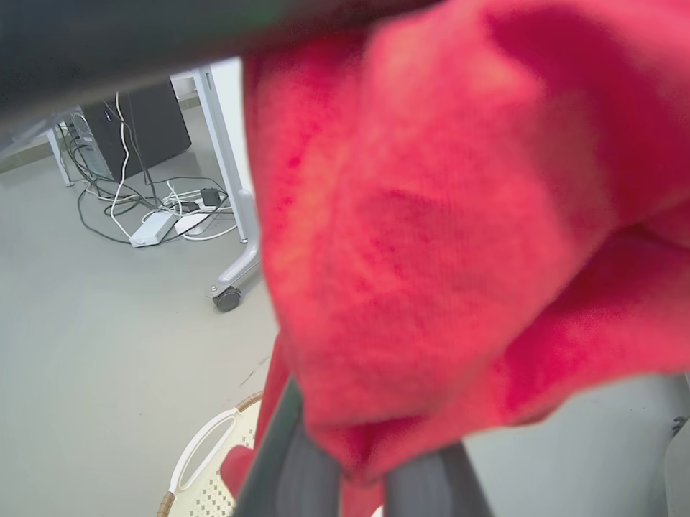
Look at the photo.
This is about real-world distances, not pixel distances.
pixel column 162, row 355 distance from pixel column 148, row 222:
66cm.
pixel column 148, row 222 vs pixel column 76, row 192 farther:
Pixel column 76, row 192.
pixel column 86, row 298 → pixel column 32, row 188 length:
124cm.
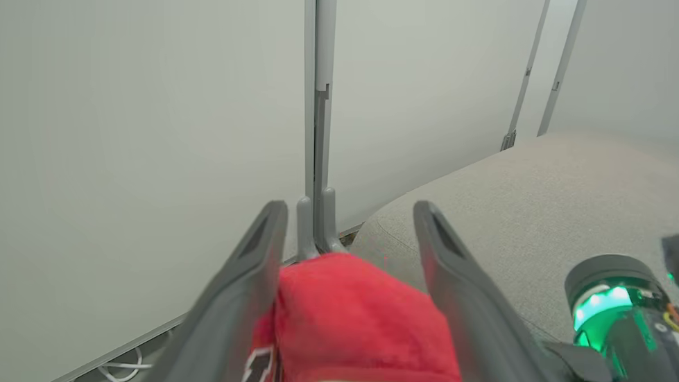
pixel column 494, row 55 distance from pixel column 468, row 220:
87cm.
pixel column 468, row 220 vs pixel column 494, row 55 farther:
Pixel column 494, row 55.
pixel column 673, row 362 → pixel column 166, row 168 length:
63cm.
